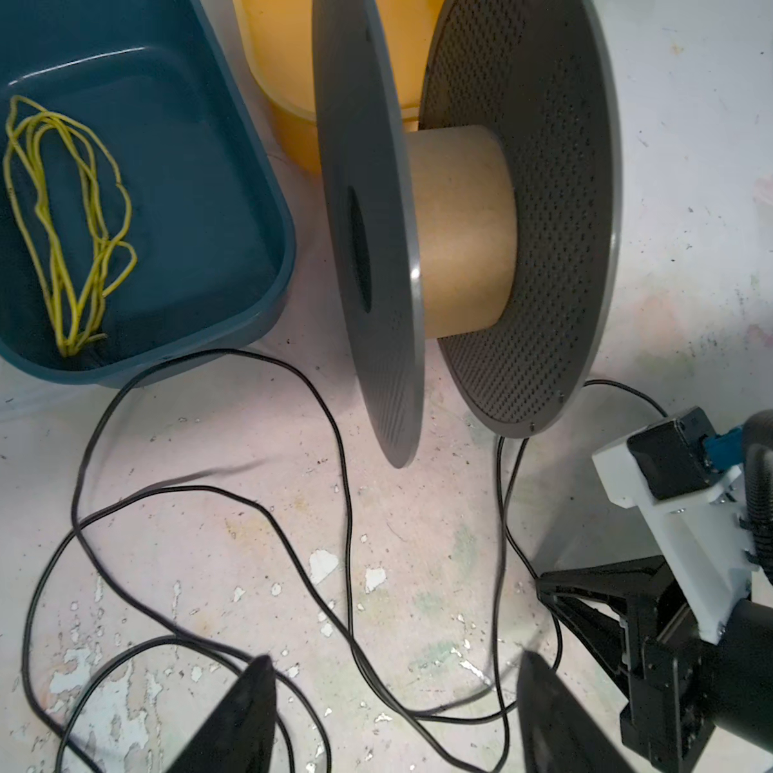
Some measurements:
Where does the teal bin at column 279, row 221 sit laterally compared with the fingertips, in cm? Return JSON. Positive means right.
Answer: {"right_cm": -6.3}
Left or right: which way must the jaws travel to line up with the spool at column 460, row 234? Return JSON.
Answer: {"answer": "right"}
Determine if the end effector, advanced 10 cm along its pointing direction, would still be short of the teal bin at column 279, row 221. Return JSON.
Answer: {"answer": true}
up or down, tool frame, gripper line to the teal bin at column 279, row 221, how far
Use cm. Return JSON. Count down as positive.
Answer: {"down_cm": -7.2}
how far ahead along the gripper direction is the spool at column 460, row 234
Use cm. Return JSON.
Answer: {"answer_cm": 12.9}
